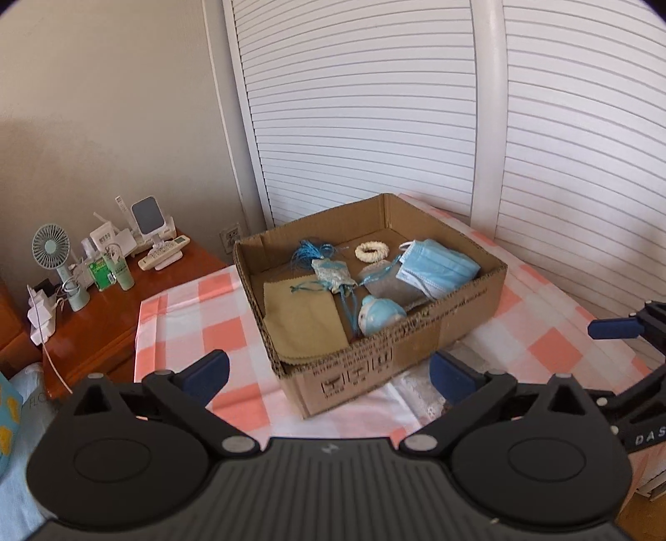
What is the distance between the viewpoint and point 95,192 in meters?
0.665

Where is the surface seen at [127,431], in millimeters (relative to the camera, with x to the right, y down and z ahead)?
(-47, 36, 55)

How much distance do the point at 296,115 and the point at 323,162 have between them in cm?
14.8

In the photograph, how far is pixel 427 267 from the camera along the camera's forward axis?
33.0cm

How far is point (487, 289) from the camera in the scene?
0.288 meters

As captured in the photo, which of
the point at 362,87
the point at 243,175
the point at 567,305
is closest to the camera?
the point at 567,305

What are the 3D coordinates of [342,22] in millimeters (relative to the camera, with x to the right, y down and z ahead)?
(28, -537, 481)

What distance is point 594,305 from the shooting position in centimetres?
39.2

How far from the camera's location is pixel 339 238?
1.585 feet

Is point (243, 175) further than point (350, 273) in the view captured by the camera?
Yes

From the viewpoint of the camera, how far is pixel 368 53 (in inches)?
19.48

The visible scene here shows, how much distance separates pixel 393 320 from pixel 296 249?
0.733 ft

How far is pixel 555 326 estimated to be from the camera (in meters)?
0.303

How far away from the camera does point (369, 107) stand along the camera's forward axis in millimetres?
576

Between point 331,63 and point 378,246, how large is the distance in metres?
0.454

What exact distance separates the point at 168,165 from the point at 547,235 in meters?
0.975

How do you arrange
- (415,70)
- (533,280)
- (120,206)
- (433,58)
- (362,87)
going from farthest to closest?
(120,206) > (362,87) > (415,70) > (433,58) > (533,280)

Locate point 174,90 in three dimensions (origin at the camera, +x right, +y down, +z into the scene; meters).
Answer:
(-0.460, -0.564, 0.711)

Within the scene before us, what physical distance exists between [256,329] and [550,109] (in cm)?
51.7

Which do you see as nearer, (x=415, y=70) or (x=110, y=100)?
(x=415, y=70)

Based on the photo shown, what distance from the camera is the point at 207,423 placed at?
0.219 feet

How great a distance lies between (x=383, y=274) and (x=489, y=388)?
0.970 ft

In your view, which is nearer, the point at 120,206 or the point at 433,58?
the point at 433,58
